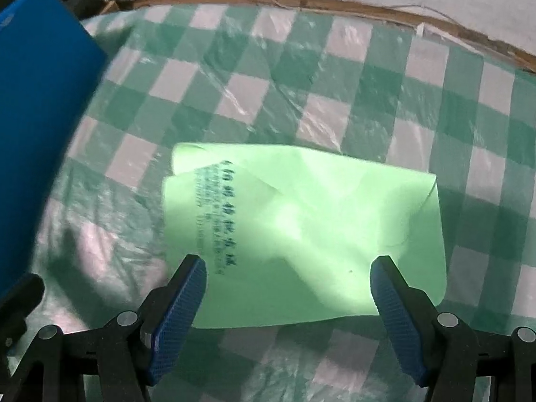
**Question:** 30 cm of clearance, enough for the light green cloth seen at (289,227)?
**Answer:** yes

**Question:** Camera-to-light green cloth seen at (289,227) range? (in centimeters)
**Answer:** 17.4 cm

